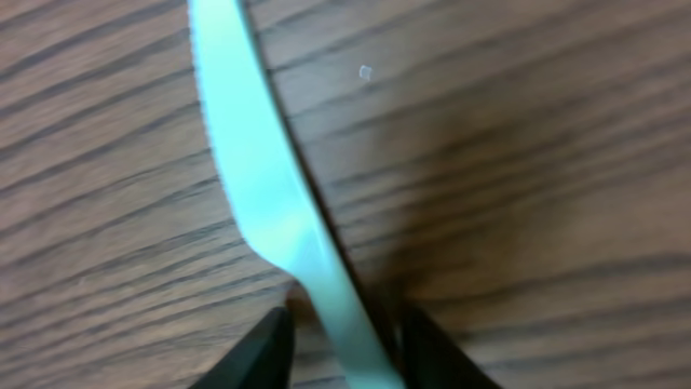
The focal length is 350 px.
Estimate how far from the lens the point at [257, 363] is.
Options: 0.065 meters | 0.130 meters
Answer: 0.065 meters
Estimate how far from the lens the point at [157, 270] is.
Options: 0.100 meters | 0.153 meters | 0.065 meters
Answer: 0.100 meters
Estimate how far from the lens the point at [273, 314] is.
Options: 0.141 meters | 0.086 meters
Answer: 0.086 meters
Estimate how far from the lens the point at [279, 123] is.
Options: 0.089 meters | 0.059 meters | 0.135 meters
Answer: 0.089 meters
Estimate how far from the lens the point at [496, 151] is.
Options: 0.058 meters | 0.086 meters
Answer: 0.086 meters
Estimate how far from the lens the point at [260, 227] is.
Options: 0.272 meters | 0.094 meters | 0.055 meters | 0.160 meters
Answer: 0.094 meters
